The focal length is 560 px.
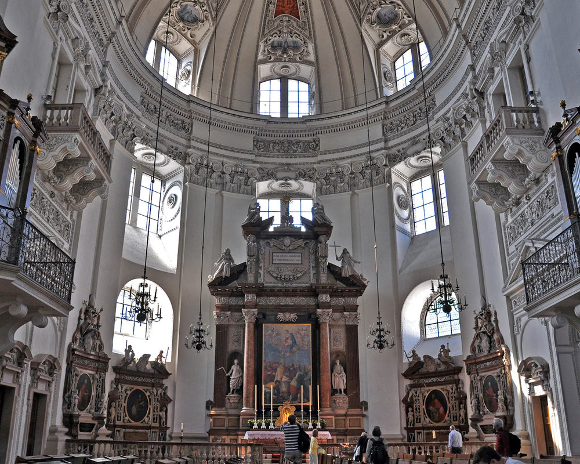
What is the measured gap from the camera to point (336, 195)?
69.4 feet

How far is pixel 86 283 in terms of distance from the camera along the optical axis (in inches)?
599

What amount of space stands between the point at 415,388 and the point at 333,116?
424 inches

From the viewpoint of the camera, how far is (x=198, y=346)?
51.4ft

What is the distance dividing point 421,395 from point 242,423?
5431mm

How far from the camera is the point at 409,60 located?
22.0 metres

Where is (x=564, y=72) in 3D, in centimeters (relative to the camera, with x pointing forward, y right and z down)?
(1097, 537, -312)

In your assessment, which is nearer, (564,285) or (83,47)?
(564,285)

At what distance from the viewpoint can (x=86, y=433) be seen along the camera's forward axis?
14227 millimetres

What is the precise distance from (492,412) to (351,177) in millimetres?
10025

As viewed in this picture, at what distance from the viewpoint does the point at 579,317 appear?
944 cm

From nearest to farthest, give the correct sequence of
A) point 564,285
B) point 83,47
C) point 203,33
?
point 564,285 → point 83,47 → point 203,33

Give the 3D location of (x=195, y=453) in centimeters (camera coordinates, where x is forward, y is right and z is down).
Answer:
(1236, -208, 487)

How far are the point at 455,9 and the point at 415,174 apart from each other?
5.88m

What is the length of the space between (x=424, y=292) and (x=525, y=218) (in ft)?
20.4

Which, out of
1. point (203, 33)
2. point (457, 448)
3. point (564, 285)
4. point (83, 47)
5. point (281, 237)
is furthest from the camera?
point (203, 33)

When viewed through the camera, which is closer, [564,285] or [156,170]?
[564,285]

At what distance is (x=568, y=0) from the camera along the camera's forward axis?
10805 mm

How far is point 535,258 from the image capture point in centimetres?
1066

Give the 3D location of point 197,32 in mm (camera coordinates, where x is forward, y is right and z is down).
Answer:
(22344, -3683, -7931)

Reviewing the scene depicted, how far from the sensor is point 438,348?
17969mm

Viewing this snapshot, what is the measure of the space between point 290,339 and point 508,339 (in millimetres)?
6651

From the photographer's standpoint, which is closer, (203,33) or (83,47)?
(83,47)
